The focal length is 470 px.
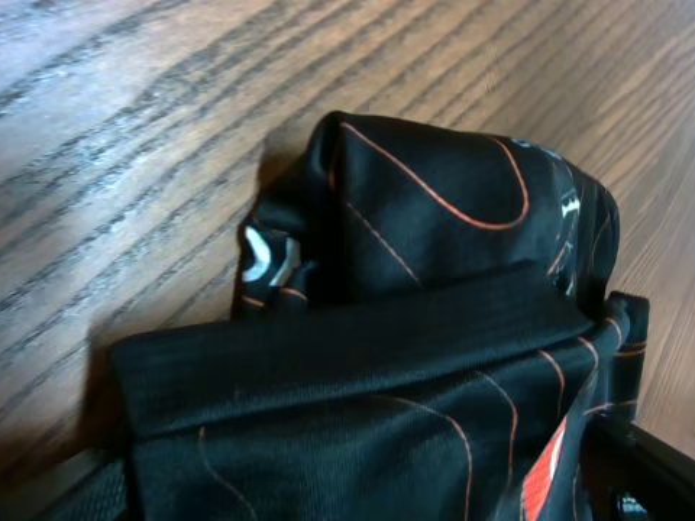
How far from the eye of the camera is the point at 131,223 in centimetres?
9.2

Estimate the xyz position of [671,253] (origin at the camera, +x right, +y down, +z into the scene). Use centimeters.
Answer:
(20.4, -0.4, 27.6)

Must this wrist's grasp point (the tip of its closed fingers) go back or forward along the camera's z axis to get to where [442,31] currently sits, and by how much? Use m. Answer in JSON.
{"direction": "forward", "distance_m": 0.044}

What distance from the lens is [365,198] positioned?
0.09 m

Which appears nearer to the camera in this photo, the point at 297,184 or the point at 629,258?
the point at 297,184

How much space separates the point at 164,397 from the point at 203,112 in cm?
5.7

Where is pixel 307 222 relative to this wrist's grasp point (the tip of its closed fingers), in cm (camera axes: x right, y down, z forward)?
(-1.7, -4.2, 0.7)

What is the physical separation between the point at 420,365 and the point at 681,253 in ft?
0.97

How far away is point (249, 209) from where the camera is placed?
0.11 meters

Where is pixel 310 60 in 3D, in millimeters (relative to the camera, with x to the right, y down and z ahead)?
(-8, -47, 113)

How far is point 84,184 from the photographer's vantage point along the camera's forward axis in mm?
88

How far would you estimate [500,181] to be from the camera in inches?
3.70

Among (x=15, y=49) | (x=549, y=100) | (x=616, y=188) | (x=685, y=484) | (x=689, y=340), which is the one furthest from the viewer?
(x=689, y=340)

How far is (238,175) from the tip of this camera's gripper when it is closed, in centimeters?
6.2

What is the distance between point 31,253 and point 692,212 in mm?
359

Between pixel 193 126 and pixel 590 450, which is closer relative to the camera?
pixel 590 450

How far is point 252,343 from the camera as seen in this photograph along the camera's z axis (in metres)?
0.08

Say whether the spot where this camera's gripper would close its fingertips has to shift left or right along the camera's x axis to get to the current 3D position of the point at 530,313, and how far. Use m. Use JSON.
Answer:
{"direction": "right", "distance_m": 0.027}

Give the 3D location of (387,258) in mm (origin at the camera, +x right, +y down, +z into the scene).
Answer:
(8, 0, 87)

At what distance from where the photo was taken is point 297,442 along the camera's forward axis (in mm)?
71

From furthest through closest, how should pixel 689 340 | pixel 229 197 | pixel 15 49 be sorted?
pixel 689 340 → pixel 229 197 → pixel 15 49

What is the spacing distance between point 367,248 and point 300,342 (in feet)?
0.07

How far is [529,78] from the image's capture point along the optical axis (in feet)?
0.55

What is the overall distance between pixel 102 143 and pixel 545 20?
0.525 feet

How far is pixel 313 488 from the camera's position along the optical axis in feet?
0.23

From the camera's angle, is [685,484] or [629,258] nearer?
[685,484]
